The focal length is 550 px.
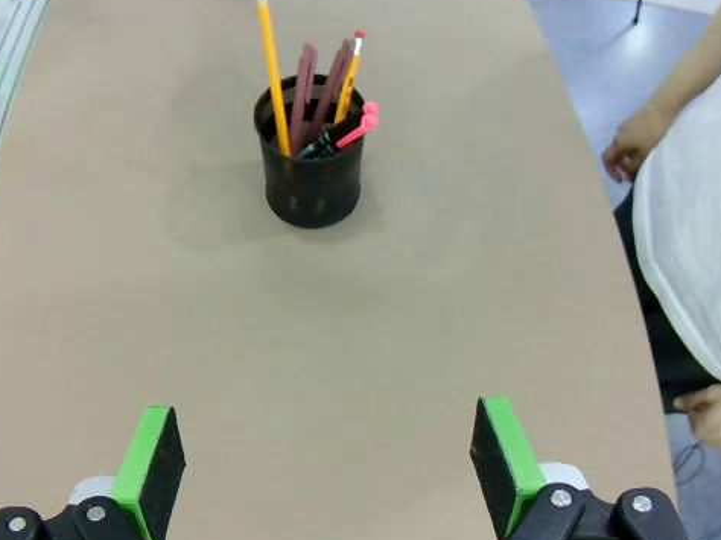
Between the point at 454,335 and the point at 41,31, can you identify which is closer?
the point at 454,335

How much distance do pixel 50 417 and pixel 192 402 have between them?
0.119 metres

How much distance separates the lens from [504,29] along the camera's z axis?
0.584 metres

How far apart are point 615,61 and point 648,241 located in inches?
67.63

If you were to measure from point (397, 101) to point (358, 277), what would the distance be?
0.192 meters

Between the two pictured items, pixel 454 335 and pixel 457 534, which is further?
pixel 454 335

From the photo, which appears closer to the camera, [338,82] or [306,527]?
[306,527]

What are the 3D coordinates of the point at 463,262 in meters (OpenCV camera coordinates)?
(0.086, -0.006, 0.458)

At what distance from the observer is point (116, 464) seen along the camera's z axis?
369 millimetres

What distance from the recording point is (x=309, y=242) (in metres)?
0.455

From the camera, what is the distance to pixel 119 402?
38.9 centimetres

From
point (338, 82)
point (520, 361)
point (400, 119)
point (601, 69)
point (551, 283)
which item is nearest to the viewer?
point (338, 82)

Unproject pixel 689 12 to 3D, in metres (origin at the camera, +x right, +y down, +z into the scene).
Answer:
(1.637, -1.234, 2.171)

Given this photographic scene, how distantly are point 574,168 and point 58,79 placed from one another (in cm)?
54.8

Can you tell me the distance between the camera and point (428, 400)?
0.408 m

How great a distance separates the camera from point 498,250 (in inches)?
18.28

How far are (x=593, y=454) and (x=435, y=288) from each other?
187mm

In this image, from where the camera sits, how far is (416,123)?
0.515 m

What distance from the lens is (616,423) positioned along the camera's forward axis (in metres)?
0.407

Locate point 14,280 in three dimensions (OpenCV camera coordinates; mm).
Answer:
(-303, 11, 422)

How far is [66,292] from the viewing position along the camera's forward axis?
1.383 ft

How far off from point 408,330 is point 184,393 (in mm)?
178

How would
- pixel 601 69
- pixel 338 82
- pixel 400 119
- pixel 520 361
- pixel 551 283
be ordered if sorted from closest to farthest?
pixel 338 82 → pixel 520 361 → pixel 551 283 → pixel 400 119 → pixel 601 69
